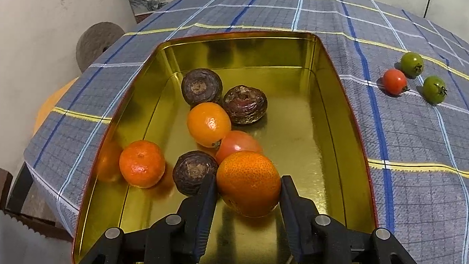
**Question:** From the camera's view, is it untrue that the smaller mandarin at pixel (142,163) is not to the right of the large orange mandarin at pixel (248,183)?
A) no
B) yes
**Answer:** A

**Question:** Moving the red cherry tomato at pixel (394,80) only sideways to close the gap with the smaller mandarin at pixel (142,163), does it go left or right?
A) left
B) right
**Answer:** A

**Question:** Suppose a caption reads 'the large orange mandarin at pixel (248,183) appears on the right side of the red cherry tomato at pixel (394,80)'. Is the caption in error?
A) yes
B) no
**Answer:** A

**Question:** If the gold tin at pixel (343,107) gets towed away from the middle of the image, which side goes first, right or left?
A) left
B) right
**Answer:** B

